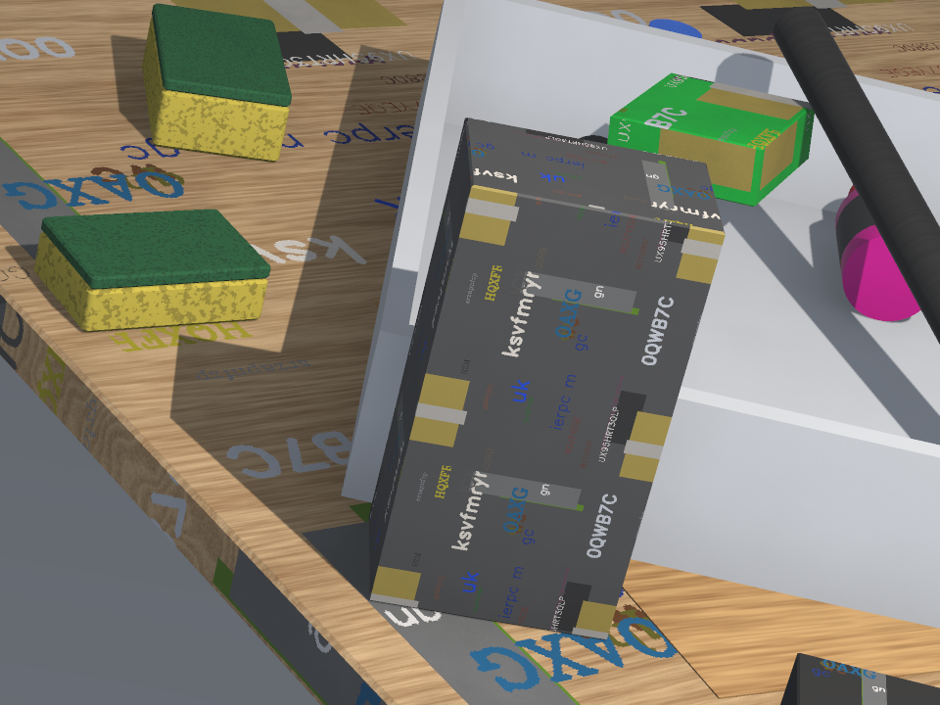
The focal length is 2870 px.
the sponge at (215, 83) depth value: 1.4 meters
the box at (540, 378) depth value: 1.0 meters
the point at (81, 365) depth value: 1.2 meters
